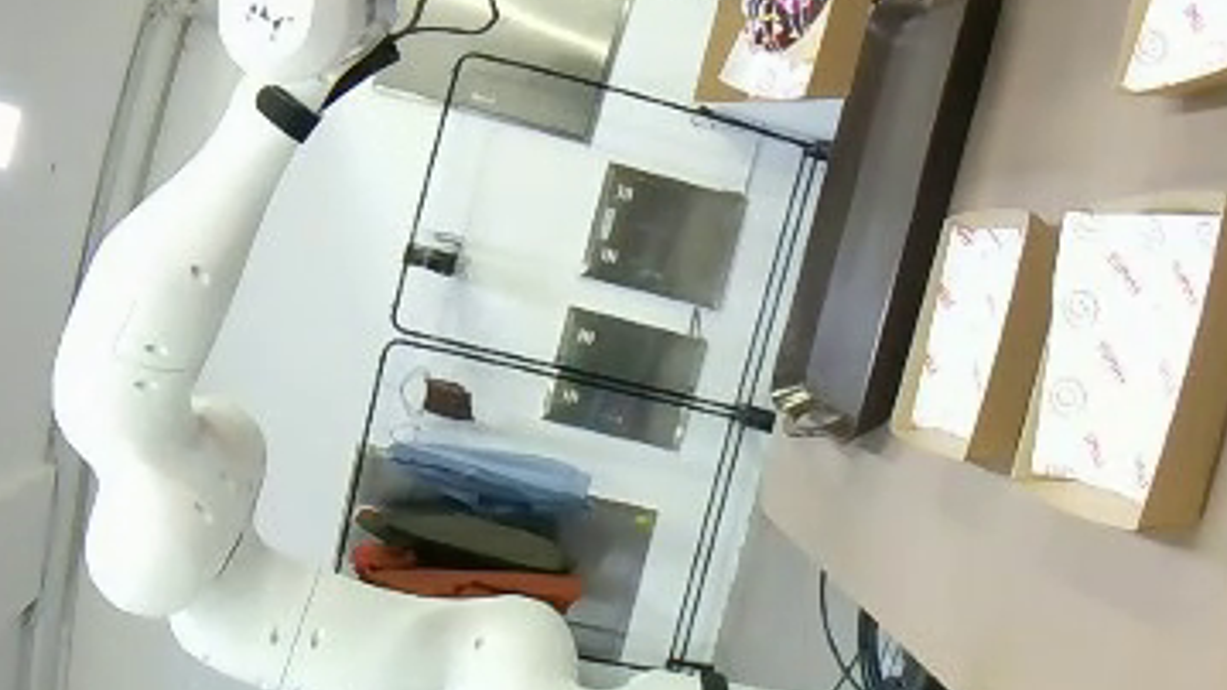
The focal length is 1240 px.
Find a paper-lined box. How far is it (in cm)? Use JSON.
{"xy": [982, 329], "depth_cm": 71.6}
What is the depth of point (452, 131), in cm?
409.5
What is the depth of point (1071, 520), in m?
0.591
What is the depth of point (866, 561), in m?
0.859
